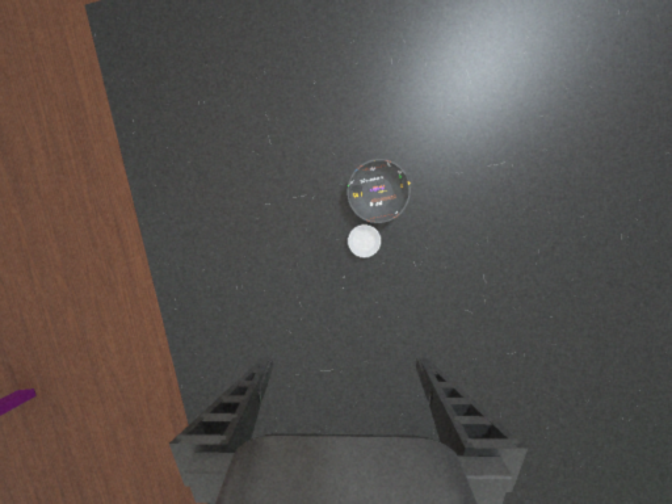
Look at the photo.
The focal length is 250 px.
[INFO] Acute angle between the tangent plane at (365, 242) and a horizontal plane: 1°
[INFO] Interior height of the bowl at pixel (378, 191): 2cm
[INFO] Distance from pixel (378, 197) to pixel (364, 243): 8cm
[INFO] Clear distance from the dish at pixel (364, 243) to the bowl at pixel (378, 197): 1cm
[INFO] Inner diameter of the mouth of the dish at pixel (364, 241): 5cm
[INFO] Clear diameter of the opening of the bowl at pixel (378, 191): 10cm
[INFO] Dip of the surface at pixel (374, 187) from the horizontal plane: 0°
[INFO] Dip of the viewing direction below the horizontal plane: 81°
